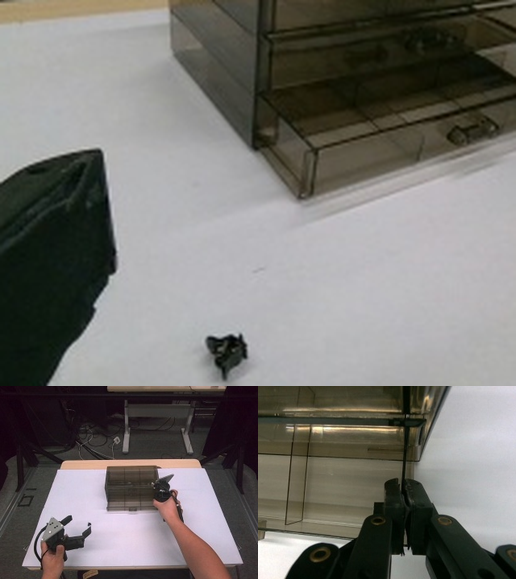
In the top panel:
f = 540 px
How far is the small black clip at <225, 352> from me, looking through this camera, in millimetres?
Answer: 200 millimetres
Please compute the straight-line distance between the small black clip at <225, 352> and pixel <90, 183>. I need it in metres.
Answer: 0.128 metres
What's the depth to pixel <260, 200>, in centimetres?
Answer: 27.7 centimetres
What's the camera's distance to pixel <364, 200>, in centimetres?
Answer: 27.9 centimetres
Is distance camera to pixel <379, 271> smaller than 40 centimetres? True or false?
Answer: true
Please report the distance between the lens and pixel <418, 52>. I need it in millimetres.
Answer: 318 millimetres
